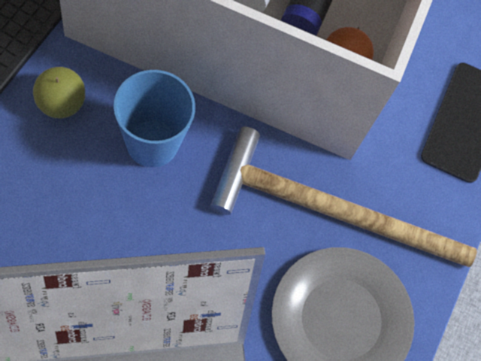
[request] Can you measure the hammer @ (325, 203) to the phone @ (458, 127) in cm?
[reply] 21.9 cm
[request] Where along the depth axis is the hammer @ (325, 203), counting from the camera in cm?
[reply] 106.5 cm
[request] Would you say the cup @ (153, 116) is behind the point at (77, 315), depth-wise, from the camera's view? (yes/no)
[reply] yes
[request] What is the distance between the camera and the plate @ (342, 309) in cm?
[reply] 104.2 cm
